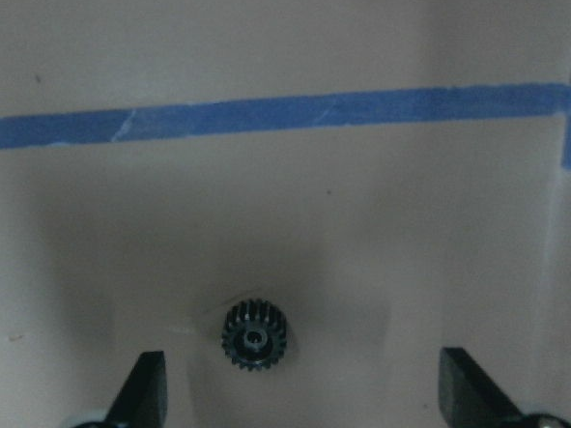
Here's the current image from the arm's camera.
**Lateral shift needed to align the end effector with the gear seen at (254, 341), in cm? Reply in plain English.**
Measured left/right from the fingertips, the gear seen at (254, 341) sits 1.6 cm to the left.

